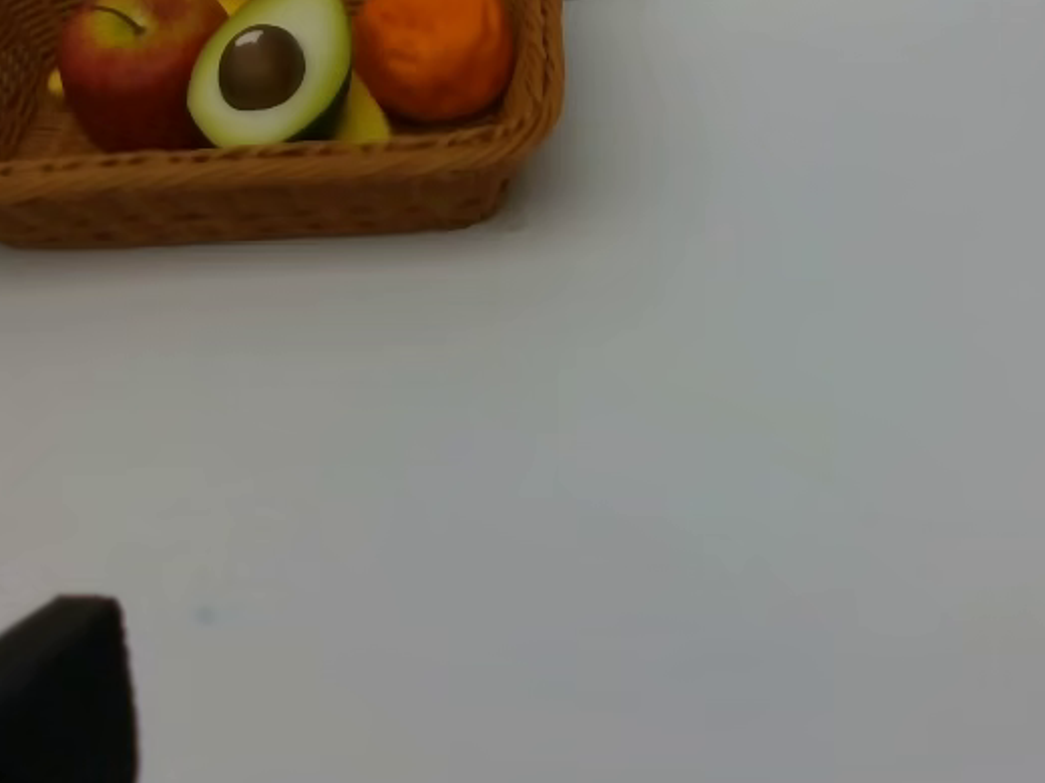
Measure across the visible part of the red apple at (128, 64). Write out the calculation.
Real size ≈ 5.6 cm
Edge pixels: (59, 64), (191, 64)
Size in pixels = 191 − 59 = 132 px
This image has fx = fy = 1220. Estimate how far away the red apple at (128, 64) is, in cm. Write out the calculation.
Distance from the camera = focal length × real size ÷ size in pixels = 1220 × 5.6 ÷ 132 = 51.8 cm
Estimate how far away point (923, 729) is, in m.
0.394
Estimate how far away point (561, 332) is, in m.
0.514
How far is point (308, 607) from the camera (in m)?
0.431
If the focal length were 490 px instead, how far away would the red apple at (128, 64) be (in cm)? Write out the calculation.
Distance from the camera = focal length × real size ÷ size in pixels = 490 × 5.6 ÷ 132 = 20.8 cm
